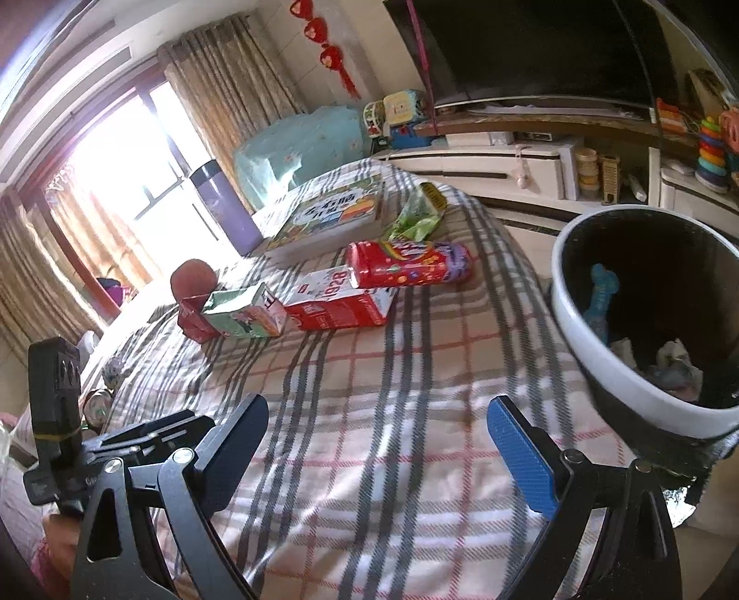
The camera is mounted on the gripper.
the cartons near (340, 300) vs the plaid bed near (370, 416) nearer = the plaid bed
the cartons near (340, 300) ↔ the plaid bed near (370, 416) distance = 9 cm
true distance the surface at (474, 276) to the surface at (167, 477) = 22 cm
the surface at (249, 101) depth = 169 cm
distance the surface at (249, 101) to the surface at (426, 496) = 266 cm
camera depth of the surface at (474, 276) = 21 cm
